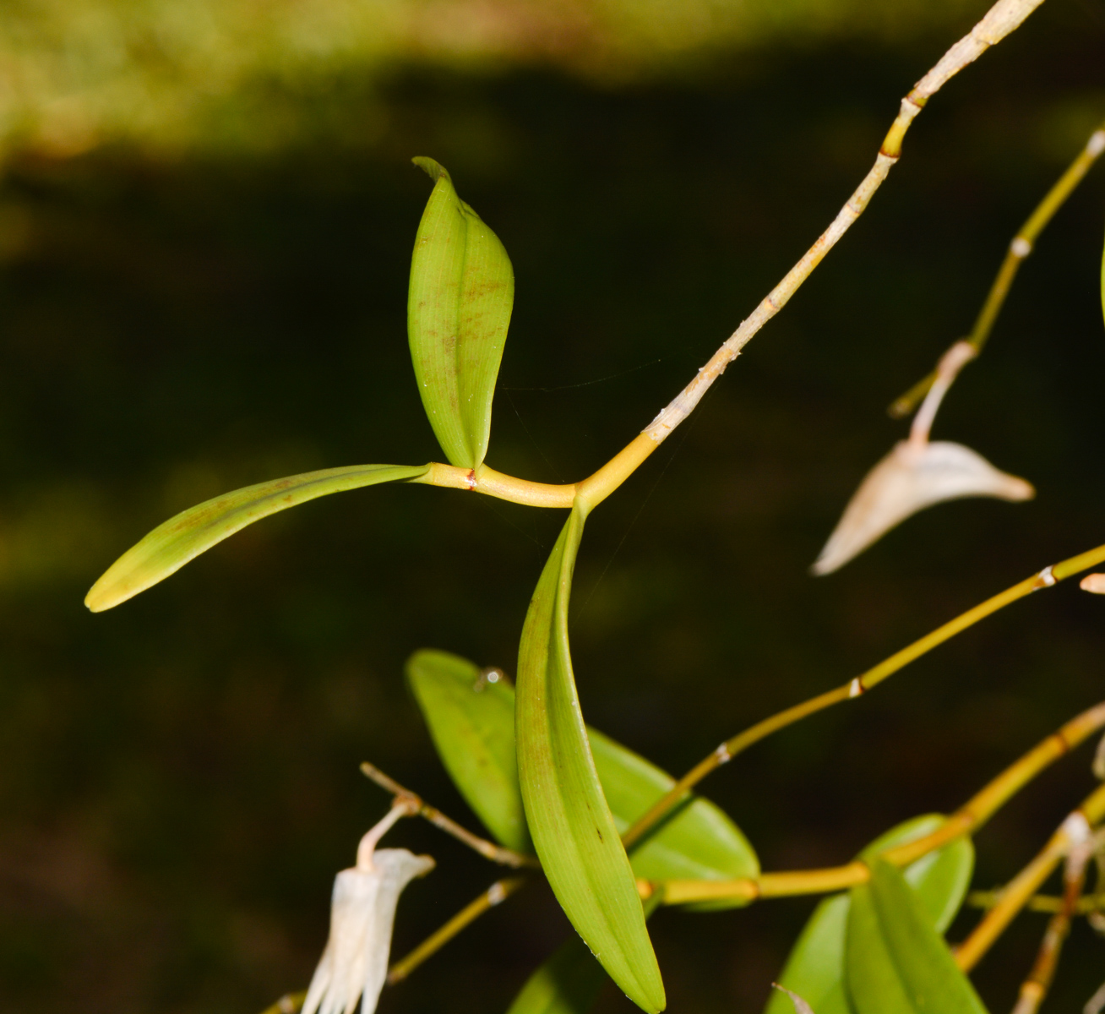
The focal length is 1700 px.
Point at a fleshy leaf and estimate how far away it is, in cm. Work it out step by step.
Location: (577, 788)
Edges: (573, 509), (639, 1005)
Size in pixels = sqrt((639 - 573)^2 + (1005 - 509)^2) = 500 px
Physical size ≈ 7.4 cm
Depth = focal length * physical size / size in pixels = 1700 * 7.4 / 500 = 25.2 cm
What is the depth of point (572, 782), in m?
0.250
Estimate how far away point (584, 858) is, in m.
0.251
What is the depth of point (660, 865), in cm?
34.3
